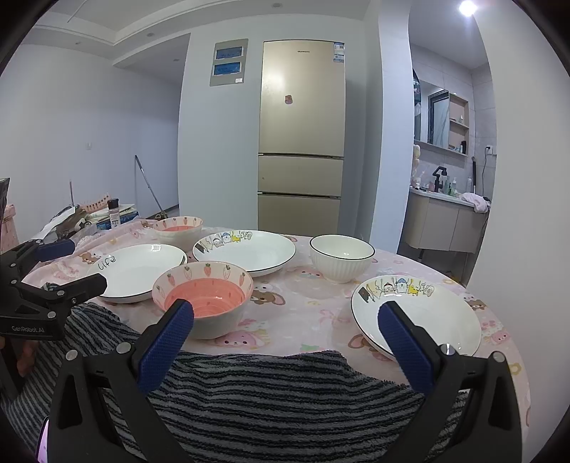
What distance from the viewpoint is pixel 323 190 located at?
1312mm

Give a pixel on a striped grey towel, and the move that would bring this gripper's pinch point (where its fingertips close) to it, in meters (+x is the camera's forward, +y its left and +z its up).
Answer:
(278, 395), offset (-0.004, 0.005, -0.076)

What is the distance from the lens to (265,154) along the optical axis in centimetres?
127.7

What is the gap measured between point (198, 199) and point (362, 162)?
1.546 meters

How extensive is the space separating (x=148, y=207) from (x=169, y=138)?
1259 millimetres

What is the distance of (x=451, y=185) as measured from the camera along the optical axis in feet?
5.092

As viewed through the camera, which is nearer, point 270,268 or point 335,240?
point 270,268

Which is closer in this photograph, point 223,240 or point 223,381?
point 223,381

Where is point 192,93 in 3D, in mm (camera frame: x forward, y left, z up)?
(1612, 871, 1375)

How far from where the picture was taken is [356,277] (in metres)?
0.358

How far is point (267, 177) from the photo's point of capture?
1.327 m

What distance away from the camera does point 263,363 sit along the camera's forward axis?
14.8 centimetres

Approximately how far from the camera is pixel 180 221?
51.2 cm

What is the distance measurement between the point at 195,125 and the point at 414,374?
86.03 inches

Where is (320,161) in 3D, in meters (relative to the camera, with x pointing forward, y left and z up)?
(1.255, -0.221, 0.458)

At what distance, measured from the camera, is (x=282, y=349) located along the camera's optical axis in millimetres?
226

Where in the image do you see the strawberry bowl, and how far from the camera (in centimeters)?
(203,296), 28.8 centimeters

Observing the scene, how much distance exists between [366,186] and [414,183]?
395 mm

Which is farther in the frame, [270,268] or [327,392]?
[270,268]
